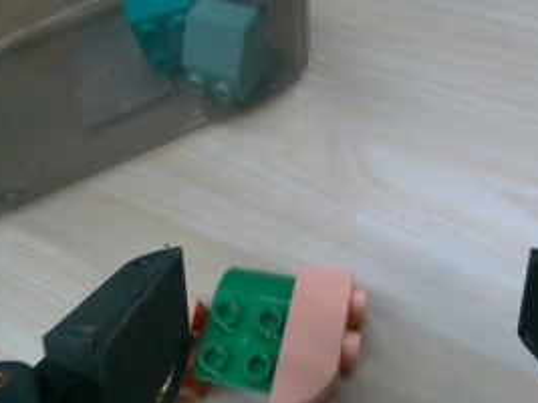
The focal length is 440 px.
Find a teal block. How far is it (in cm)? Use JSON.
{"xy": [228, 57], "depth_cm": 20.0}
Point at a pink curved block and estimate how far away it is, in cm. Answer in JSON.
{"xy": [321, 317], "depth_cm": 14.4}
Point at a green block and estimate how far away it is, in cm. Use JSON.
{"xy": [240, 341], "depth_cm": 15.5}
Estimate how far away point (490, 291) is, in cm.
17.4
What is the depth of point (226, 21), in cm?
18.9
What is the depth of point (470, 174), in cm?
19.7
